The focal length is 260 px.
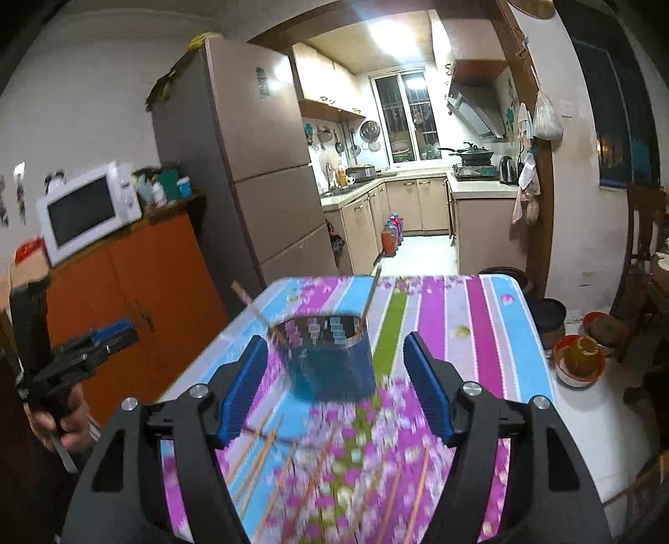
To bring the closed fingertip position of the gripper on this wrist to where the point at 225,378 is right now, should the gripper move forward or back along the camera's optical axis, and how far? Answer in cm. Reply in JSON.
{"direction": "back", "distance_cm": 4.5}

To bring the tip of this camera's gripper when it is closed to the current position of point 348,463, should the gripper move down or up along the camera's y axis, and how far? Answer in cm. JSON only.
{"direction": "down", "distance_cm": 22.6}

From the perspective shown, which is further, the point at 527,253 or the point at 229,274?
the point at 527,253

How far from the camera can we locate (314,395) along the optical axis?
40.1 cm

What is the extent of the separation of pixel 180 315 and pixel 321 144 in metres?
2.45

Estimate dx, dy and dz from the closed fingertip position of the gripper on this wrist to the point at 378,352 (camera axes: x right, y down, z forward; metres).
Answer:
(0.082, 0.114, 0.358)

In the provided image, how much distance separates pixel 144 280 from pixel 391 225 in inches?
99.29

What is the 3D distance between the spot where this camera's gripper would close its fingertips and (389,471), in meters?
0.27

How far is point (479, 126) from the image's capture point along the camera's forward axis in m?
1.86

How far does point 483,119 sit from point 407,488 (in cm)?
229.8

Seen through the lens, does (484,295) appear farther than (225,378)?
Yes

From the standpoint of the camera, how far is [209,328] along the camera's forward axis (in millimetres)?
1060

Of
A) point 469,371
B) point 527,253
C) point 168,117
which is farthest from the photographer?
point 527,253

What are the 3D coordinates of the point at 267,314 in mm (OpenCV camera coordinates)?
(-197, 109, 714)

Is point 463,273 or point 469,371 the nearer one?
point 469,371

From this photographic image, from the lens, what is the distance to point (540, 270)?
3.985ft

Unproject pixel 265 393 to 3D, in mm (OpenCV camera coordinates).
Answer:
(-137, 225, 446)

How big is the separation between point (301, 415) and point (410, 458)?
195 millimetres

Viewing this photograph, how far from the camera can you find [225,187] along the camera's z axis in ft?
3.00

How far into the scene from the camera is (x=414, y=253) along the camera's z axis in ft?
8.95

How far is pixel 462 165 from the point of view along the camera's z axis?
2.03 m

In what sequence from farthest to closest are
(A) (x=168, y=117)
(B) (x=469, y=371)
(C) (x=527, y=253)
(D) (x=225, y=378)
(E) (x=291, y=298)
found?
1. (C) (x=527, y=253)
2. (A) (x=168, y=117)
3. (E) (x=291, y=298)
4. (B) (x=469, y=371)
5. (D) (x=225, y=378)

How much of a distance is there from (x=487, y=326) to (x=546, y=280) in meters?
1.17

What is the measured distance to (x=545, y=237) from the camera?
1094 millimetres

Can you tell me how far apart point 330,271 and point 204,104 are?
44.32 inches

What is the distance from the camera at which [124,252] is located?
0.69 meters

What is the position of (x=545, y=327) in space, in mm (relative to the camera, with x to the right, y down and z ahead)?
(1140, 279, 1034)
